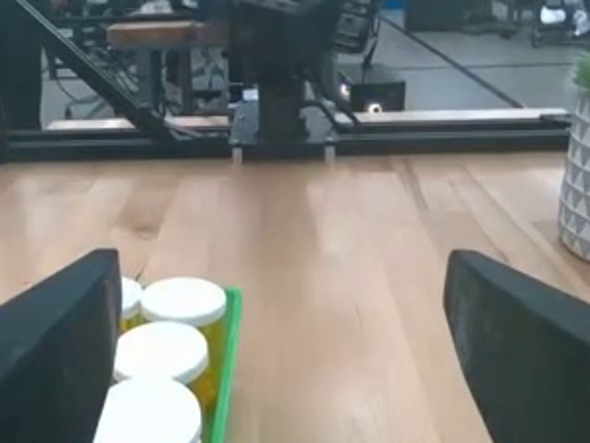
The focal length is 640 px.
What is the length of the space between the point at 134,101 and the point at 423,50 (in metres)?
3.523

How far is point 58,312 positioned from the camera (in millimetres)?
82

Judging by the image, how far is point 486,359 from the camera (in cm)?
9.6

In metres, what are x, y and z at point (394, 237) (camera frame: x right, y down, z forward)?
(0.084, 0.013, 0.564)

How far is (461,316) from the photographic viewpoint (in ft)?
0.341

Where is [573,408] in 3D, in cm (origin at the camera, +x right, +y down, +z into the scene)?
(3.1, 2.1, 7.6)

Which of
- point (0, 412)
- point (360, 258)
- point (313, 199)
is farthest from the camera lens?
point (313, 199)

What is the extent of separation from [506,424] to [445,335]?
1.137ft

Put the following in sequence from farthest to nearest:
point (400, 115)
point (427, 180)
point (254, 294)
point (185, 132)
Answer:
point (400, 115) > point (185, 132) > point (427, 180) > point (254, 294)

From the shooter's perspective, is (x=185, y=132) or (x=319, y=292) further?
(x=185, y=132)

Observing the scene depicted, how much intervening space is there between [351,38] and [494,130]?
30.2cm

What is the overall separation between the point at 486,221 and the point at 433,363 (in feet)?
0.754

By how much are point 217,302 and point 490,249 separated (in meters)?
0.292

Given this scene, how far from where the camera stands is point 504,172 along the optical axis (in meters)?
0.709

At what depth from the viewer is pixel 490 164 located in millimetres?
737

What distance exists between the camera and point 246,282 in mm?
489

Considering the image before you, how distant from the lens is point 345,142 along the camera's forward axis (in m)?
0.762

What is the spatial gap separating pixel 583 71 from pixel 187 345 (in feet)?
1.215

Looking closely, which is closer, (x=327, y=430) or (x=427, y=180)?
(x=327, y=430)

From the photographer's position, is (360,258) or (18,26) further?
(18,26)

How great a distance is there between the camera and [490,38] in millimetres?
4219

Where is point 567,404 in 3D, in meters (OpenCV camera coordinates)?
(0.031, 0.021, 0.078)

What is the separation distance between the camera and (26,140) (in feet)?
2.492
